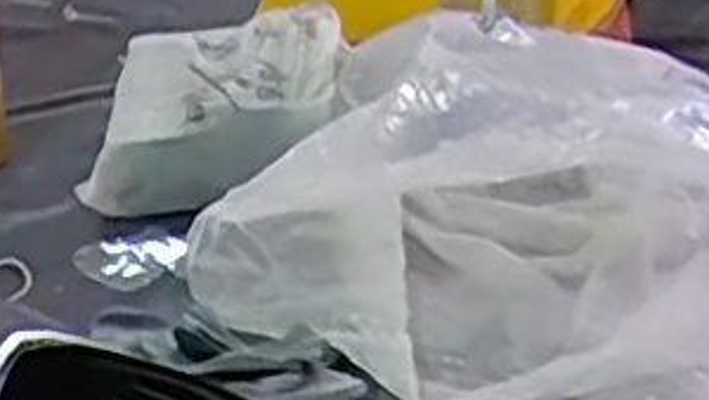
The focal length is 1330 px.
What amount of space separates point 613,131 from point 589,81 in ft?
0.478

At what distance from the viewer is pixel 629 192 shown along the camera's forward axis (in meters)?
0.813

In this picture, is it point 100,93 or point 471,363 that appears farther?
point 100,93

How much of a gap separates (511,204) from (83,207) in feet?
0.928

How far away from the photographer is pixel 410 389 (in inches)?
26.08

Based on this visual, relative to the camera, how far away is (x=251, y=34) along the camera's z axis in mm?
1026

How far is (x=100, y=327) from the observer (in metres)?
0.729

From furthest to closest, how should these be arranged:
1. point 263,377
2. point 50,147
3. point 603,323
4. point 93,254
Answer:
point 50,147, point 93,254, point 603,323, point 263,377

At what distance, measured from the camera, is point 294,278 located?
770 mm

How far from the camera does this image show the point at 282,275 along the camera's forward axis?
772 mm

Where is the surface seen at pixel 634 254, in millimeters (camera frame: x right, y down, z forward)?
(162, 32, 799)

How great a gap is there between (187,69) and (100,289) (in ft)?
0.756

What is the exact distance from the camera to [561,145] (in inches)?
26.95

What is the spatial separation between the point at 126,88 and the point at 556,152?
43.1cm

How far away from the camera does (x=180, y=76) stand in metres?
0.972

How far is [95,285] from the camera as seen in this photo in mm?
819

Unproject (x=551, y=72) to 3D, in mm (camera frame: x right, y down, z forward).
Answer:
(116, -75, 814)

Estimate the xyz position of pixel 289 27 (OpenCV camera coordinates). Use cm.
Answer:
(-4.9, -12.9, 100.3)

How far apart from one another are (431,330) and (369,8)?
1.672 ft

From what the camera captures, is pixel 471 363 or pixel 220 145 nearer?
pixel 471 363

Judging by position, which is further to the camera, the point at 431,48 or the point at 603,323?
the point at 431,48

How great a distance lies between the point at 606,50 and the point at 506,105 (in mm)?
120

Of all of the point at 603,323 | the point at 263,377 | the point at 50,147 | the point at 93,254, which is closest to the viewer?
the point at 263,377
